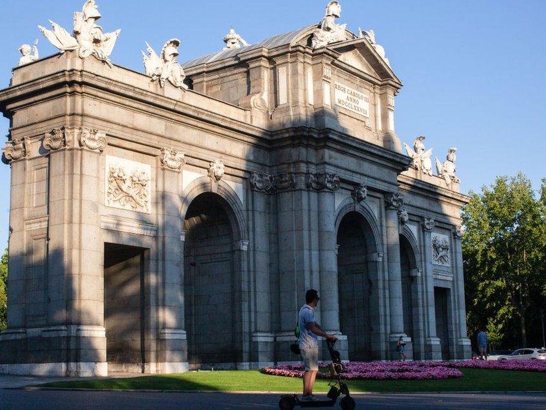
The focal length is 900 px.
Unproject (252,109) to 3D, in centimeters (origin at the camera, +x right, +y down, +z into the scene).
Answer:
(-105, -489, 4641)

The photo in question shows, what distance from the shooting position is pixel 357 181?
4984 centimetres

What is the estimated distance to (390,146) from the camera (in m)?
53.0

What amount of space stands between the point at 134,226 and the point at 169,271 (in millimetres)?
2635

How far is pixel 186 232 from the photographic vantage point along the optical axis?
4713 cm

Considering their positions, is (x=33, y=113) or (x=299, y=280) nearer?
(x=33, y=113)

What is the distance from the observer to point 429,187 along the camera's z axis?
63.2 metres

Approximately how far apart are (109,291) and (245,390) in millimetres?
15768

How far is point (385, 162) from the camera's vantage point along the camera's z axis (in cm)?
5225

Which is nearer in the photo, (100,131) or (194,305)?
(100,131)

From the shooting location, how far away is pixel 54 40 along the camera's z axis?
124 feet

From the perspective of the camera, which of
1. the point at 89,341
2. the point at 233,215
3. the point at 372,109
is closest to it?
the point at 89,341

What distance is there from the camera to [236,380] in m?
31.2

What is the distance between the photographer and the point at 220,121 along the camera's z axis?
4331cm

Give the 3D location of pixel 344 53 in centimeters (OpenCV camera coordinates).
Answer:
(403, -848, 5075)

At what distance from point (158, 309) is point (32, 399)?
17.3 m

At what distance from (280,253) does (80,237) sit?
1305 cm

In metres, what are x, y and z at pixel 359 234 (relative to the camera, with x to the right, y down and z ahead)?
(5.06, 1.72, 52.72)

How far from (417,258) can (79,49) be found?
31.7m

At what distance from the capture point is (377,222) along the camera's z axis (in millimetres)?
52183

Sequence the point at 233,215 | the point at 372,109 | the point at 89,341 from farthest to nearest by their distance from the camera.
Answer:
the point at 372,109 → the point at 233,215 → the point at 89,341

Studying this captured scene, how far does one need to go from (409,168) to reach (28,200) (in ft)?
105
